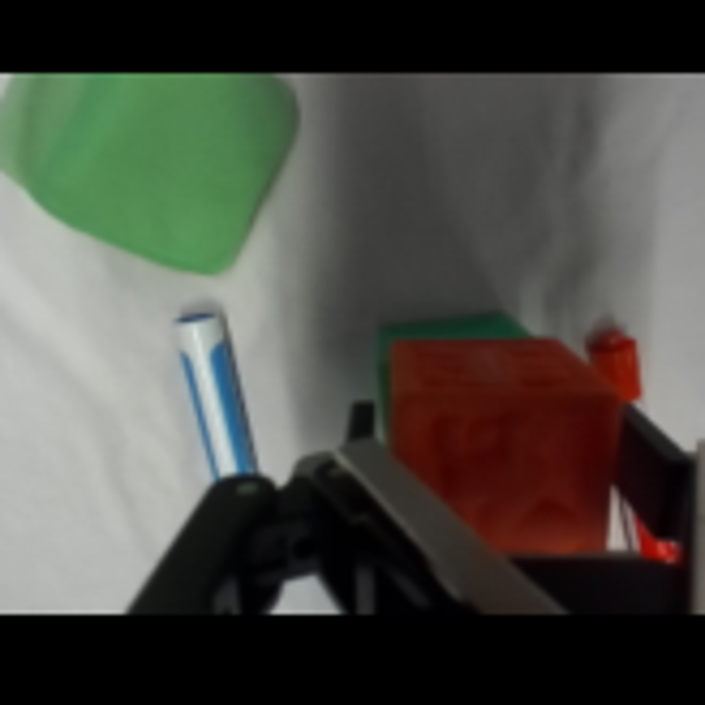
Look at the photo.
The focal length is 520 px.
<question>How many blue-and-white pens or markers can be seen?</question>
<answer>There is one.</answer>
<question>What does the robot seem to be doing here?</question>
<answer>Stacking or moving blocks</answer>
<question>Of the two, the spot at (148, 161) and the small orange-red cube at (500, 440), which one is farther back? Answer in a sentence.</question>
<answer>Depth comparison of the spot at (148, 161) and the small orange-red cube at (500, 440): the farther is the spot at (148, 161).</answer>
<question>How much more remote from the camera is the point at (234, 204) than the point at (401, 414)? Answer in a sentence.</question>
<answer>Depth-wise, the point at (234, 204) exceeds the point at (401, 414) by 7.4cm.</answer>
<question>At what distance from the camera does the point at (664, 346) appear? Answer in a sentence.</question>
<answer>The distance from the camera to the point at (664, 346) is 21.0cm.</answer>
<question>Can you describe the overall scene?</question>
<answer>A dark gripper reaches in from the bottom of the view and is around a red cube, with a darker green object behind it. A light green rounded object, a blue-and-white marker and a red marker-like item lie around it on a wrinkled white cloth. The picture is a bit blurry and has black bands at the top and bottom.</answer>
